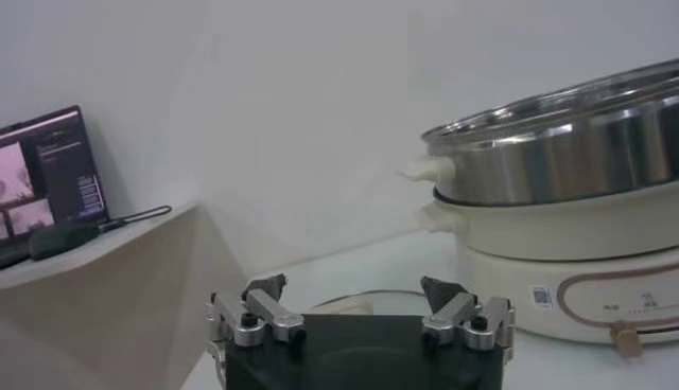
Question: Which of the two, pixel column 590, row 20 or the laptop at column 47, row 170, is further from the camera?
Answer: the laptop at column 47, row 170

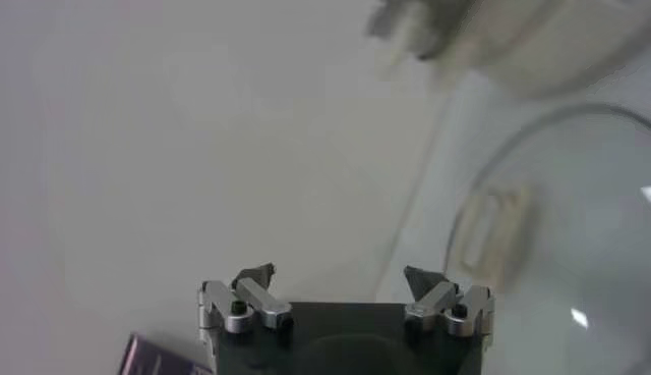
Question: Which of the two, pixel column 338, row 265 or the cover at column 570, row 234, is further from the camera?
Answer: pixel column 338, row 265

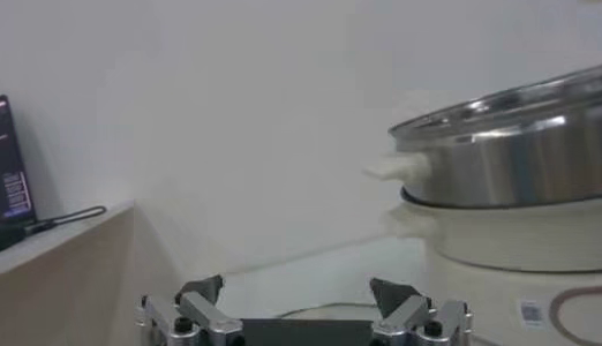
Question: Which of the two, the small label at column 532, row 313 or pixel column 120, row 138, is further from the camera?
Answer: pixel column 120, row 138

